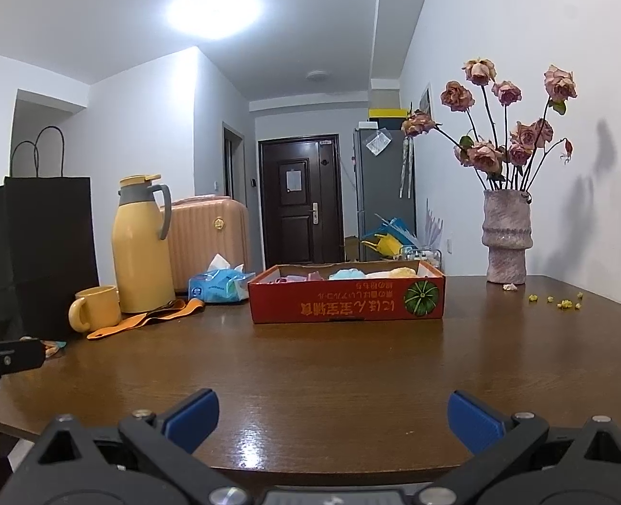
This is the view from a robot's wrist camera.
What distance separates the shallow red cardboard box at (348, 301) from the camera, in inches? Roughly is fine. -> 22 inches
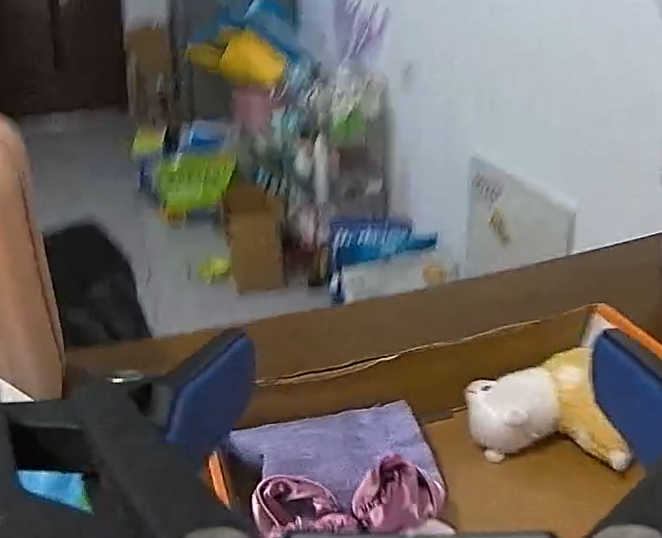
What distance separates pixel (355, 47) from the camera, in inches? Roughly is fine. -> 91 inches
